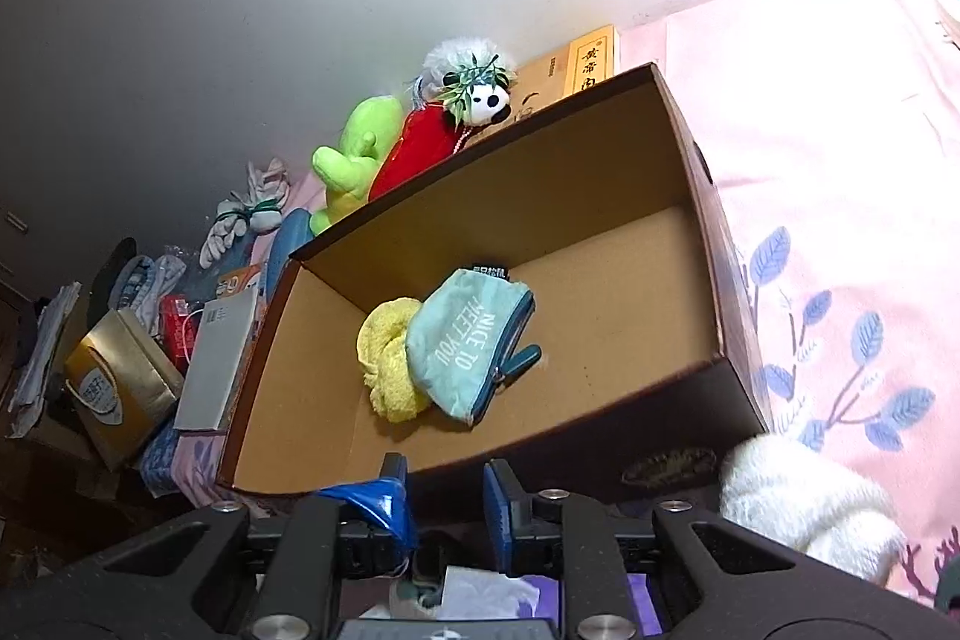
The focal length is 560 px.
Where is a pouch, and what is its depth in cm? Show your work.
Pixel: (469, 340)
Edge pixels: (418, 310), (512, 365)
Size in the image = √((512 − 418)² + (365 − 310)²) = 109 px
Actual size ≈ 7.6 cm
Depth = focal length × actual size / size in the image = 560 × 7.6 / 109 = 39.0 cm
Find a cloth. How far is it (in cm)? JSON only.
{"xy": [384, 367], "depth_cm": 40.1}
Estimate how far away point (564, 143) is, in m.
0.336
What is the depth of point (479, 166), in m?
0.363
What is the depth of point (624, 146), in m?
0.329
